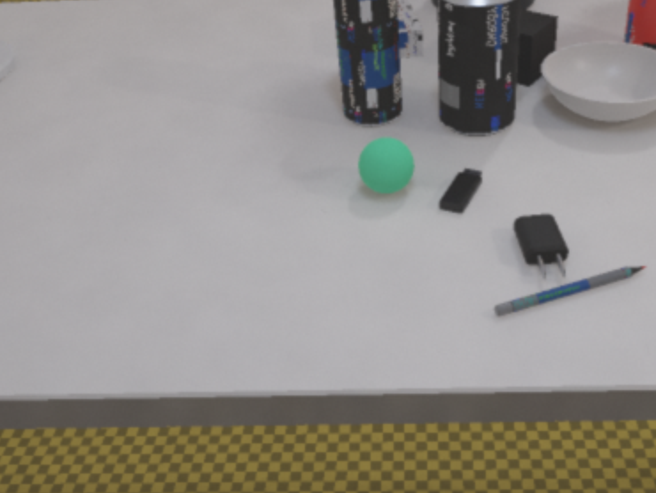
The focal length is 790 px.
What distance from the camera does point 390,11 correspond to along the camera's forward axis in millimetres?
622

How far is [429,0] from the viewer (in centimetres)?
90.1

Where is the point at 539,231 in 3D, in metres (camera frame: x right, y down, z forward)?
(0.143, -0.010, 0.523)

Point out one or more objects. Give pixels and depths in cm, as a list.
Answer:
- pen (566,289): 48.9 cm
- plug (461,190): 58.0 cm
- charger (541,242): 51.4 cm

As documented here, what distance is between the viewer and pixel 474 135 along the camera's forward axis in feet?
2.138

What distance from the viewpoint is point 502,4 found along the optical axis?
0.580m

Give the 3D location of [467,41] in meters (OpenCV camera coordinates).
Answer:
(0.109, -0.160, 0.599)

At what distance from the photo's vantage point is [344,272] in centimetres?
53.4

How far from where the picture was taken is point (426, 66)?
76.7 centimetres

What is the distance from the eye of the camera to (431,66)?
766 millimetres

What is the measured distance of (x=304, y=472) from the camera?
4.021 feet
